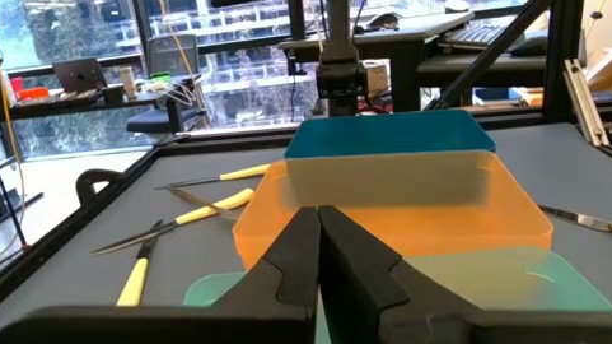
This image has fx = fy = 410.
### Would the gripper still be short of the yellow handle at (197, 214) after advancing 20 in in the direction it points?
No

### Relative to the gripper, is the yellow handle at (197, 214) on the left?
Yes

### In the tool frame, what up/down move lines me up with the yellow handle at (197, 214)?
8.0 in down

